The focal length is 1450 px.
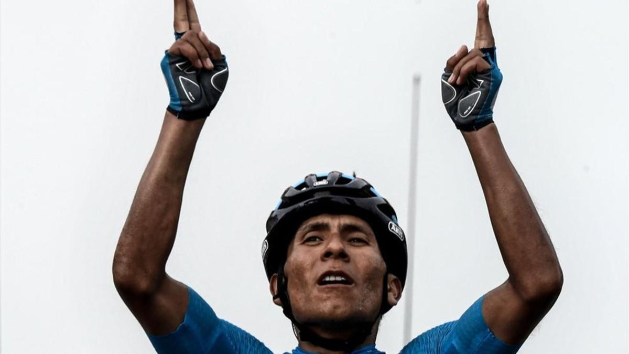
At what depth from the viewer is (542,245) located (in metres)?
8.09

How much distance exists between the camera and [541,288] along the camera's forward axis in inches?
317

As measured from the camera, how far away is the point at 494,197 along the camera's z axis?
8.17 metres

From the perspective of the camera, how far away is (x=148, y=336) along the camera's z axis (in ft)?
27.6

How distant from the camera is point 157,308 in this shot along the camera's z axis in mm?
8219

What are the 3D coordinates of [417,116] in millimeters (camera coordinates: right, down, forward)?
(773, -456, 10898)

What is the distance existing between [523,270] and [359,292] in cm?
114

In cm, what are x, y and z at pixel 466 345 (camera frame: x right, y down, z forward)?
(87, 97, 836)

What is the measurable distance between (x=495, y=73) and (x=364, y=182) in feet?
4.37

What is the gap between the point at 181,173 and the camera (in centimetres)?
827

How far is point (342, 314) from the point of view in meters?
8.66

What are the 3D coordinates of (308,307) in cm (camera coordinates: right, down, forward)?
(-3, 78, 873)

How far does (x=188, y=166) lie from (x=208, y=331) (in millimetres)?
970

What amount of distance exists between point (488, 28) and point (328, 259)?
1684 mm

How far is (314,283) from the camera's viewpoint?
28.7ft

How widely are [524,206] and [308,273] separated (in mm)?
1444

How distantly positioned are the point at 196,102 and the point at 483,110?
65.6 inches

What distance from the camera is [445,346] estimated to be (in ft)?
28.0
